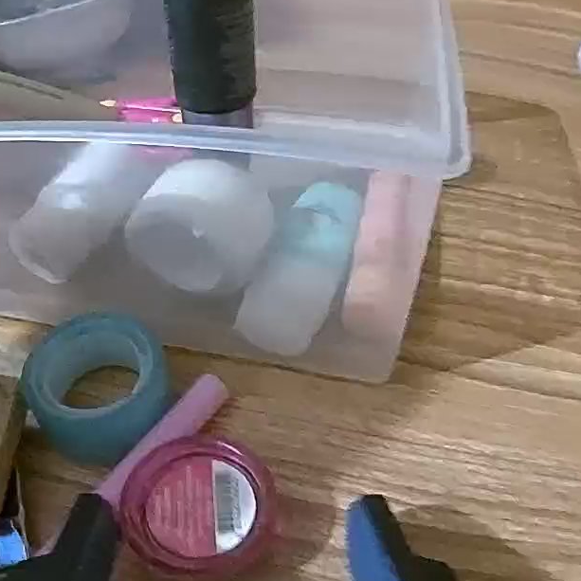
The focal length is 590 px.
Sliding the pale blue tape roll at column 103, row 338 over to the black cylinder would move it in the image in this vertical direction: up.
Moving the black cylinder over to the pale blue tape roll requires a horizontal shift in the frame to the left.
